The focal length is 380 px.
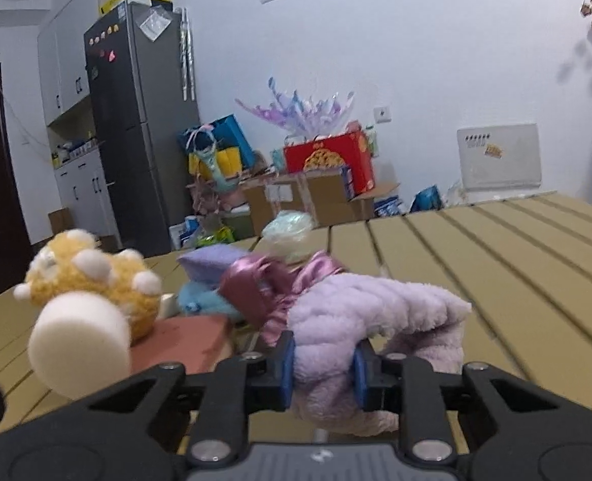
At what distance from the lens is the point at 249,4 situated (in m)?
2.102

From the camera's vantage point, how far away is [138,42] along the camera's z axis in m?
1.996

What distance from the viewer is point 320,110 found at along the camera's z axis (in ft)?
6.669

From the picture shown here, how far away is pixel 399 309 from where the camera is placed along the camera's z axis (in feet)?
0.440

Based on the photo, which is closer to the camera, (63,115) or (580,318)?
(580,318)

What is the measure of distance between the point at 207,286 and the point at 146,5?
8.239 feet

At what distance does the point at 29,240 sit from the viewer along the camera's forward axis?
291.9 cm

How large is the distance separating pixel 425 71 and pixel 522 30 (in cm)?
60.0

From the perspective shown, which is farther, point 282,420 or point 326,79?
point 326,79

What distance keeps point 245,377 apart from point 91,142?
333.4 centimetres

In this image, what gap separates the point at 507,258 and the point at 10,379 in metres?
0.530

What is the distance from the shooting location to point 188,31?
7.654 ft

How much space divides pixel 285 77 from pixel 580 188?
182.7 centimetres

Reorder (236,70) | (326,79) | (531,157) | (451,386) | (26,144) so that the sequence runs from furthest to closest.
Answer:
(26,144), (236,70), (326,79), (531,157), (451,386)

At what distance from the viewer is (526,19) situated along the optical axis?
1.441 metres

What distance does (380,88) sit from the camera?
193.9 cm

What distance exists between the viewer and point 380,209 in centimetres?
193.4

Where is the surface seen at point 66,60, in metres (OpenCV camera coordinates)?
(-2.079, -1.613, 2.634)

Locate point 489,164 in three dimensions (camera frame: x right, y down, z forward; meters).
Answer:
(1.014, -0.409, 1.774)

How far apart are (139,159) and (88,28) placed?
1.496 meters

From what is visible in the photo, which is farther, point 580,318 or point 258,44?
point 258,44

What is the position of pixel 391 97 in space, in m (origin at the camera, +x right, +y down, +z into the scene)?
(0.518, -0.792, 1.929)

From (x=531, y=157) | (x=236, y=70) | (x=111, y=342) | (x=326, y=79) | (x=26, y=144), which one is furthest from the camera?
(x=26, y=144)
